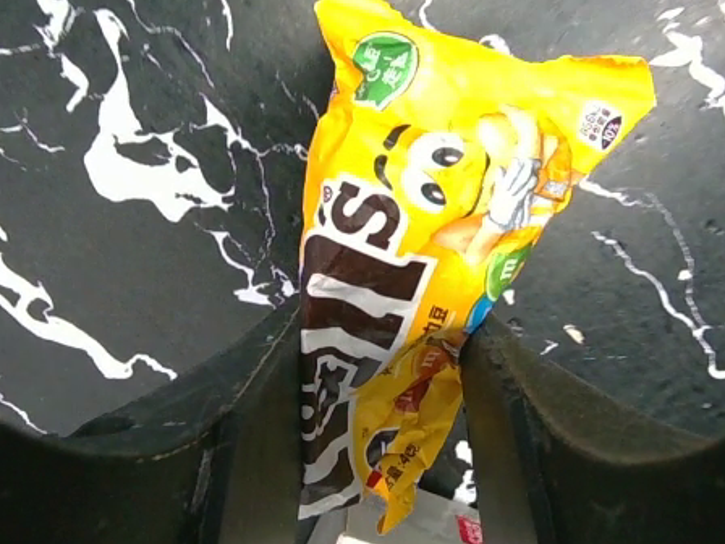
Point x=724, y=140 is how far from the camera?
A: 2.4 cm
B: 4.6 cm
C: 17.1 cm
D: 8.9 cm
=> C: 17.1 cm
which is deeper point x=436, y=308 or point x=42, y=271
A: point x=436, y=308
B: point x=42, y=271
=> B: point x=42, y=271
Given point x=594, y=279 and point x=309, y=193, return the one closer to the camera.
A: point x=594, y=279
B: point x=309, y=193
=> B: point x=309, y=193
What's the distance to point x=10, y=303 from the camera position?
A: 70.2 cm
B: 9.5 cm
C: 36.0 cm
D: 18.5 cm
=> D: 18.5 cm
distance camera point x=33, y=348
A: 19.0 cm
B: 29.6 cm
=> A: 19.0 cm
